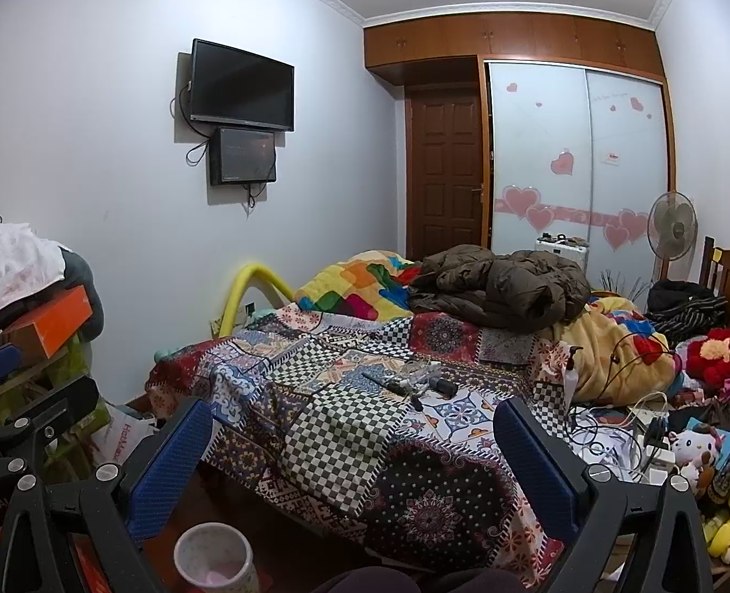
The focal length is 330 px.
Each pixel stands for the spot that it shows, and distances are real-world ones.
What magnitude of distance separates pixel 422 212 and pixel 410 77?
1.222 metres

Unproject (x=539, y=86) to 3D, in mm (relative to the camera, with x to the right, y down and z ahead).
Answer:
(1157, -1381, 1659)

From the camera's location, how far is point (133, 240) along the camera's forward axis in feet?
3.350

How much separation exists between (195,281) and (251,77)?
38.41 inches

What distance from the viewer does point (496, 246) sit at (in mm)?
2220

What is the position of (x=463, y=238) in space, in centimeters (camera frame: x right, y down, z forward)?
(84.6, -50.4, 277.0)

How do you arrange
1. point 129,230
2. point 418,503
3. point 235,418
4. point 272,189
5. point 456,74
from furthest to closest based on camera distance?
point 456,74 > point 272,189 > point 129,230 > point 235,418 > point 418,503

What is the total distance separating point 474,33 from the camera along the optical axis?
171.5cm

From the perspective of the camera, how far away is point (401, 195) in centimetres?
294.7

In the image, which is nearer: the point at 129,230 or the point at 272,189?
the point at 129,230

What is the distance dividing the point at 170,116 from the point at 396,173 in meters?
2.136

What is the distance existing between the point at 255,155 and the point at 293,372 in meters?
1.132

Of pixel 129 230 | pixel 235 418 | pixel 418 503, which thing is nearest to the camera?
pixel 418 503

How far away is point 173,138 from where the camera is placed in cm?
107.0

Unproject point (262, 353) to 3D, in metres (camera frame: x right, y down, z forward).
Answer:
(-0.238, 0.132, 0.749)

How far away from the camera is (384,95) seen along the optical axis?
8.074 feet

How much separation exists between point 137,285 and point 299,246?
0.997 metres

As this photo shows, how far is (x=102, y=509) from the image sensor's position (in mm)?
53

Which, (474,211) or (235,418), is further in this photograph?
(474,211)

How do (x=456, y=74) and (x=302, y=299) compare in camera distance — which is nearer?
(x=302, y=299)

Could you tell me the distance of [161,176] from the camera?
1069 millimetres

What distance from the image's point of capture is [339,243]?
2251mm

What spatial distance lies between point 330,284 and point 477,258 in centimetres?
49.8
